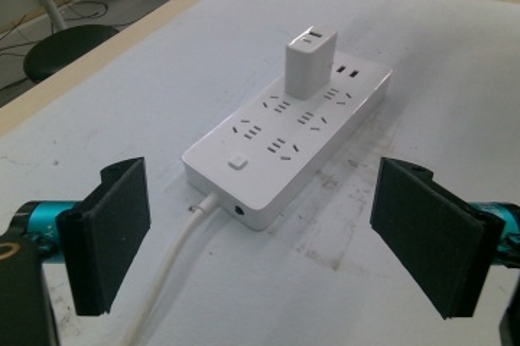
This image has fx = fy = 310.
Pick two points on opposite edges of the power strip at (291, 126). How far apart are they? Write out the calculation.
Physical span ≈ 8.9 cm
Opposite edges: (257, 96), (327, 159)
Apparent span = sqrt((327 - 257)^2 + (159 - 96)^2) = 94 px
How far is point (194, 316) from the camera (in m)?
0.206
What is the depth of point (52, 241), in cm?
7.7
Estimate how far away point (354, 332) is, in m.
0.192
